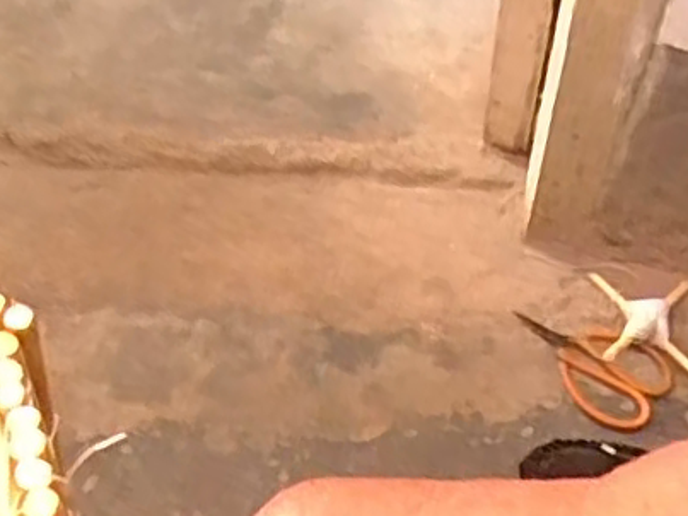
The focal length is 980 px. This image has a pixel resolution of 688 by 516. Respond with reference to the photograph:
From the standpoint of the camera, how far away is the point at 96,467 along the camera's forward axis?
2.327ft

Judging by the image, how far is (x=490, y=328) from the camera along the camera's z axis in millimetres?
754

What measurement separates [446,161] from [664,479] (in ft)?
2.04

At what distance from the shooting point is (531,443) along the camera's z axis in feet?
2.31

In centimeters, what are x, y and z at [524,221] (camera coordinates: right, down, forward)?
(14.8, -3.0, 79.8)

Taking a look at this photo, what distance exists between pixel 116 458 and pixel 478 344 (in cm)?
28.3

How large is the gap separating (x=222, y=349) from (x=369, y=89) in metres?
0.30

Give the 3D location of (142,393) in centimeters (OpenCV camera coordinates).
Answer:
(-15.2, 10.3, 73.9)

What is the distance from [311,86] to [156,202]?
184 millimetres

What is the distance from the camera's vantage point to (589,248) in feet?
2.57

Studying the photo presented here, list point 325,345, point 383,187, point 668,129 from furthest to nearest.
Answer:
point 383,187 → point 325,345 → point 668,129

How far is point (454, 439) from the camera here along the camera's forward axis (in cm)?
71.6

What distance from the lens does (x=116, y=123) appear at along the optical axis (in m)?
0.89

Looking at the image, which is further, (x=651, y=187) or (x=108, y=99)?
(x=108, y=99)

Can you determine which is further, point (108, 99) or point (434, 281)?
point (108, 99)

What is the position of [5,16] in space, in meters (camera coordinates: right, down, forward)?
(-0.343, -0.245, 0.992)

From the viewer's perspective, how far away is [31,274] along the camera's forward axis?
832mm

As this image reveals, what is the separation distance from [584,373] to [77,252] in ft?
1.41

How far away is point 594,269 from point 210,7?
0.46m

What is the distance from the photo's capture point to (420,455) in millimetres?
714

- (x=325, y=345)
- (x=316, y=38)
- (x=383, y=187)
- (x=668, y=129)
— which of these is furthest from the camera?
(x=316, y=38)

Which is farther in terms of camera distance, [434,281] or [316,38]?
[316,38]

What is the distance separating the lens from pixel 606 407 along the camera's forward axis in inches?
28.10
